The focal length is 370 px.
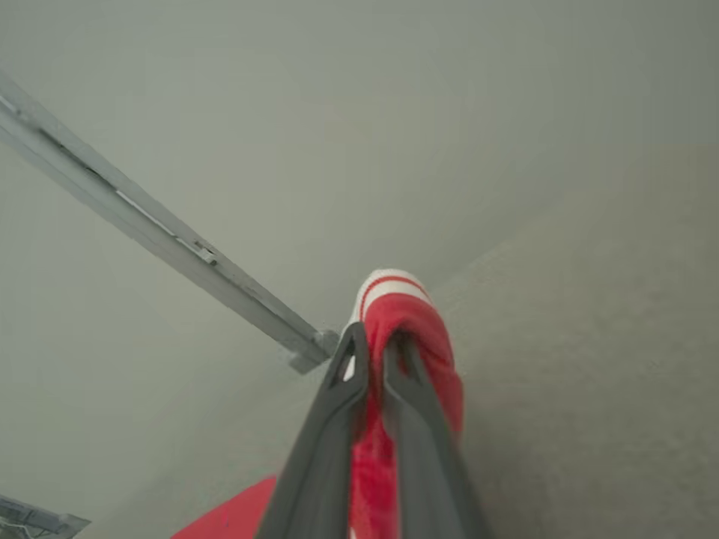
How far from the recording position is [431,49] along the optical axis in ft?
1.40

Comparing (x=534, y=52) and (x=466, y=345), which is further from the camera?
(x=534, y=52)

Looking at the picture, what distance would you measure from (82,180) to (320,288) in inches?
14.07

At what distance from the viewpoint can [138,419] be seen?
0.78 m

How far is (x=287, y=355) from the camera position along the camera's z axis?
2.284 ft

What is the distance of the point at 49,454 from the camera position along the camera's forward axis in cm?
84.5

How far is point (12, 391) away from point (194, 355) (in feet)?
1.32

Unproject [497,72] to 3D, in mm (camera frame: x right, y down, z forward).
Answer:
(168, -240, 439)

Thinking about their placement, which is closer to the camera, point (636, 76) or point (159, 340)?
point (636, 76)

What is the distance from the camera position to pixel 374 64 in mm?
439

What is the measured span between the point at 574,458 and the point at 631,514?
0.03 meters

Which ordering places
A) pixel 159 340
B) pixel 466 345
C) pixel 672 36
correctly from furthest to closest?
pixel 159 340 > pixel 672 36 > pixel 466 345

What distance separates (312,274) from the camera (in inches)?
23.77

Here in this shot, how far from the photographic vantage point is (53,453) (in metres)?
0.84

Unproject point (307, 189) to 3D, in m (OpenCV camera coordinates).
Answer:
(-0.074, -0.114, 0.527)

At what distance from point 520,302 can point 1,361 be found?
908 mm

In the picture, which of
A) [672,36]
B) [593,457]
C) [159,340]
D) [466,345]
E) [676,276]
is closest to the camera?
[593,457]

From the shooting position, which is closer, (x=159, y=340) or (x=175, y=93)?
(x=175, y=93)

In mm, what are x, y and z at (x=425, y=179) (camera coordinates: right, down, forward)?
(93, -127, 515)

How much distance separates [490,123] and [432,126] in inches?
2.96

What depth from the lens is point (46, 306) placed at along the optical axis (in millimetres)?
624

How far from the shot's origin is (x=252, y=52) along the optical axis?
43.6 centimetres

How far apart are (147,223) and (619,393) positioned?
586 millimetres
